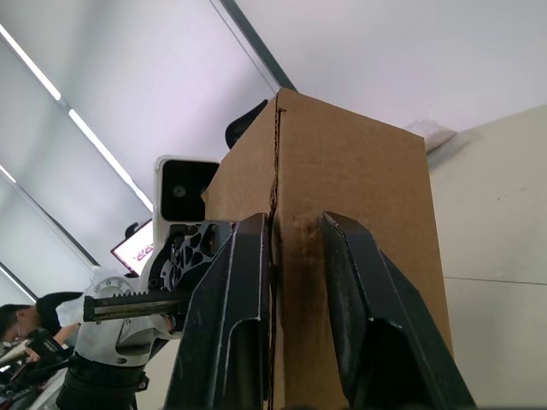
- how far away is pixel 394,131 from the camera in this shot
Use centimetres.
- 13.6 centimetres
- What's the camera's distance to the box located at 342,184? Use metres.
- 0.114 metres
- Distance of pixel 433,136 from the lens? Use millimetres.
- 675 millimetres
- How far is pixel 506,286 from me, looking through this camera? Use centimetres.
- 30.6 centimetres
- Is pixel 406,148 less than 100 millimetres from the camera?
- no
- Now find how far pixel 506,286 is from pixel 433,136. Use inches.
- 17.3 inches
